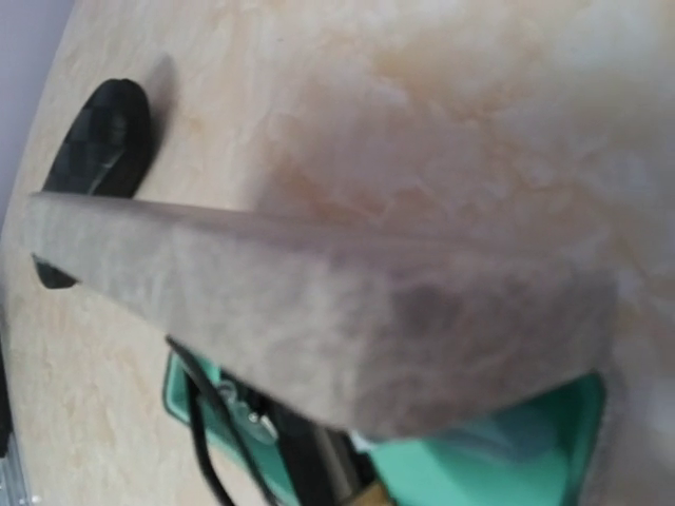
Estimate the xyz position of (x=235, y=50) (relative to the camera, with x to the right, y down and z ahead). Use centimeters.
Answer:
(-4.5, -9.4, 23.9)

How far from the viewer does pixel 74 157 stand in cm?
28.3

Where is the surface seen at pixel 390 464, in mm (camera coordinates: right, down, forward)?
(16, 57, 139)

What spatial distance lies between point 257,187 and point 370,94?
6.2 centimetres

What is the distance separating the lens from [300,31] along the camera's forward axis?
204 mm

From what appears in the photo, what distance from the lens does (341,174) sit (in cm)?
17.5

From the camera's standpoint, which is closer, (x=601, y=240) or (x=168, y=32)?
(x=601, y=240)

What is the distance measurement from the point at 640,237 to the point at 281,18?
170mm

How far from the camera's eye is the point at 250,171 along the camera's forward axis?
8.43 inches

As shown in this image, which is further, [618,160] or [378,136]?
[378,136]

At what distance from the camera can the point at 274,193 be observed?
0.200 m

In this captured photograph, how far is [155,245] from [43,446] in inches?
15.71

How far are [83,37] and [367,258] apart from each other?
517mm

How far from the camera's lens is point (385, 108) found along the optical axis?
0.540 feet

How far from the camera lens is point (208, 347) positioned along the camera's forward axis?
6.5 cm

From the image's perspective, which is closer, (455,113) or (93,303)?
(455,113)

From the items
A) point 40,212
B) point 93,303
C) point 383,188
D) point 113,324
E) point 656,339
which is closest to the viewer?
point 656,339

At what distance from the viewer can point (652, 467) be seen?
0.096 metres

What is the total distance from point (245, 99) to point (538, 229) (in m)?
0.147

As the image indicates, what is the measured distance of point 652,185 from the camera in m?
0.104

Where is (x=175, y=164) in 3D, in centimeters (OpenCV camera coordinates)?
(-8.0, -4.5, 26.6)

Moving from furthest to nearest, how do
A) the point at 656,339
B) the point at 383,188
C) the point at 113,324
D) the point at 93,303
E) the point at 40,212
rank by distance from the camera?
the point at 93,303
the point at 113,324
the point at 383,188
the point at 40,212
the point at 656,339
